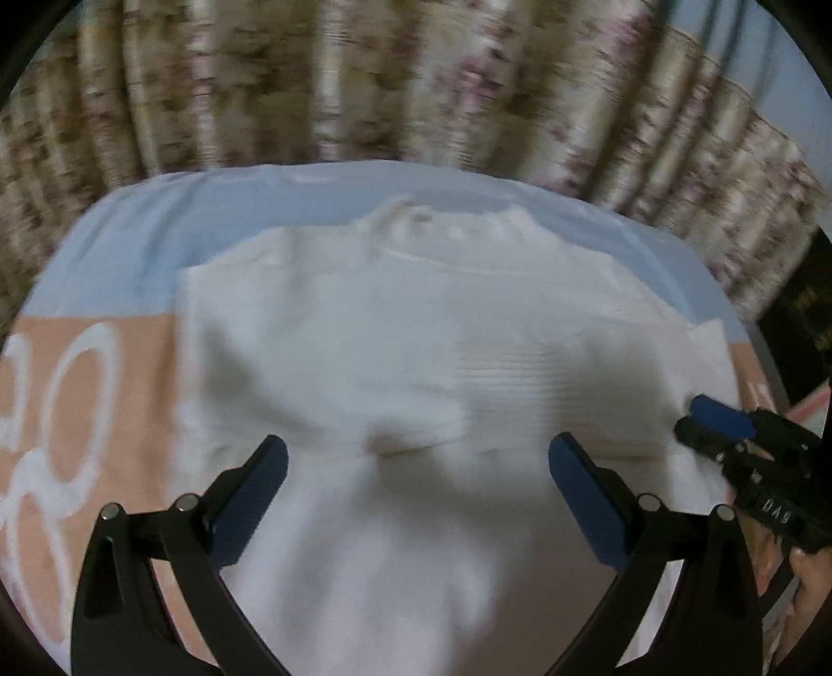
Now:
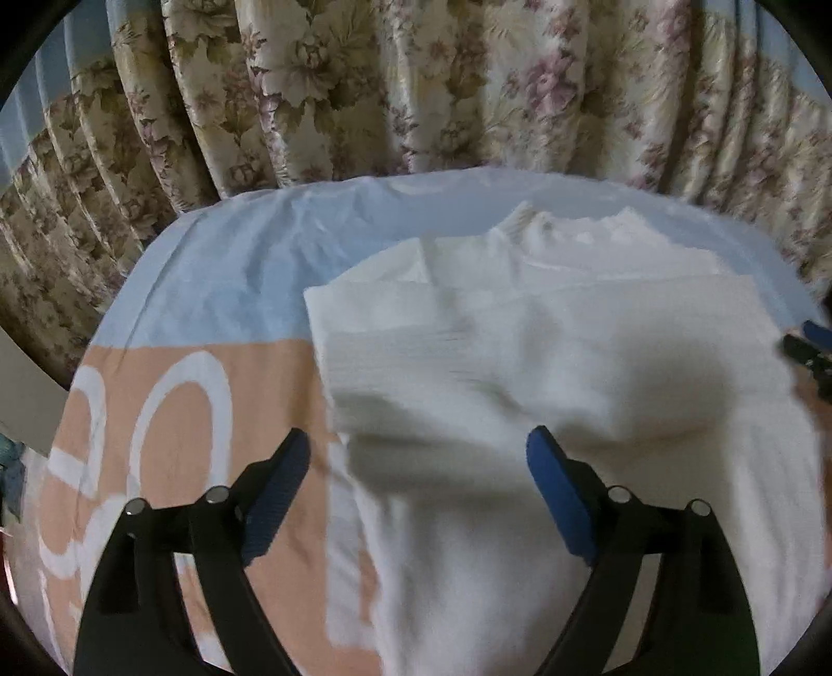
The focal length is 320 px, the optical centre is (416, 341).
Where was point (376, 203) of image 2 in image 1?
[271, 190]
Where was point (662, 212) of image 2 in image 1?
[565, 214]
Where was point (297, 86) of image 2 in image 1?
[230, 70]
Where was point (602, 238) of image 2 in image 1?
[479, 233]
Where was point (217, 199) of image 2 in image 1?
[145, 176]
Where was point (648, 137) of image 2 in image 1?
[575, 142]
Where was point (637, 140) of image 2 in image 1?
[562, 144]
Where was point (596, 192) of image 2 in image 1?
[490, 189]
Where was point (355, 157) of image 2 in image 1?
[279, 141]
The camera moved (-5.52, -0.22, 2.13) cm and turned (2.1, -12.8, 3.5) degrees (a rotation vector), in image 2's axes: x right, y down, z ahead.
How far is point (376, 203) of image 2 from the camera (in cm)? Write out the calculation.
Match in image 1: (271, 190)
Lens distortion: too large to triangulate
Depth by eye ≈ 29.5 cm
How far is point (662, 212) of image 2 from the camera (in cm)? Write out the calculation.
Match in image 1: (565, 214)
Lens distortion: too large to triangulate
Depth by eye ≈ 28.9 cm
